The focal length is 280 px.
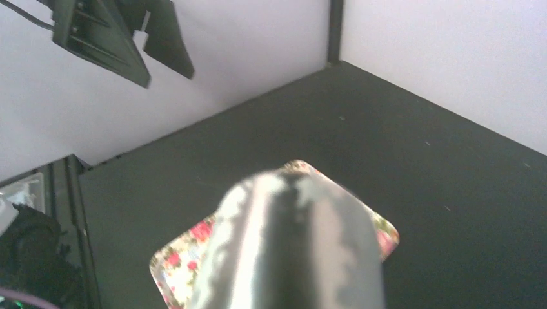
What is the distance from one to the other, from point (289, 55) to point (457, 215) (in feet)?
1.812

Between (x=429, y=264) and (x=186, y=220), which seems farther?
(x=186, y=220)

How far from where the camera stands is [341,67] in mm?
775

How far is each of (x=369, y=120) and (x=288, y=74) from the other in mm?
302

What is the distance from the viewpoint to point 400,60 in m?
0.667

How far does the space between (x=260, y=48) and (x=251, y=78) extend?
78mm

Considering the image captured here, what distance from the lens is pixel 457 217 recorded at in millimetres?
411

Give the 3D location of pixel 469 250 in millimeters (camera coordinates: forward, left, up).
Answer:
(373, -270, -128)

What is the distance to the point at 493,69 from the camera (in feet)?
1.674

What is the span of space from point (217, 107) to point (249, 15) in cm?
23.6

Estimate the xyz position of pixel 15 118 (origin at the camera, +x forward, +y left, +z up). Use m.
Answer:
(0.508, 0.468, 0.067)

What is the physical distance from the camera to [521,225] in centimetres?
39.3

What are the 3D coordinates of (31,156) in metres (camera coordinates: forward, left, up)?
(0.556, 0.480, -0.002)

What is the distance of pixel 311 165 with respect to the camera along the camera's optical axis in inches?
20.23

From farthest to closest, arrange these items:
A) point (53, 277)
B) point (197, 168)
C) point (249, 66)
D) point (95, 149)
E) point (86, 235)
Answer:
point (249, 66) > point (95, 149) > point (197, 168) > point (86, 235) > point (53, 277)

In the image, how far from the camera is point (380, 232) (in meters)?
0.401

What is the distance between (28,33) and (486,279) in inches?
30.18

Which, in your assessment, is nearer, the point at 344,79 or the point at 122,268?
the point at 122,268

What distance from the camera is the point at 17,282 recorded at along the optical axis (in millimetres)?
300

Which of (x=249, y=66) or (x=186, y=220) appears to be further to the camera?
(x=249, y=66)

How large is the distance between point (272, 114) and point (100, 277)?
0.438m

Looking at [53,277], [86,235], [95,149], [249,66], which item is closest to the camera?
[53,277]

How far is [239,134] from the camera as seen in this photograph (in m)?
0.598
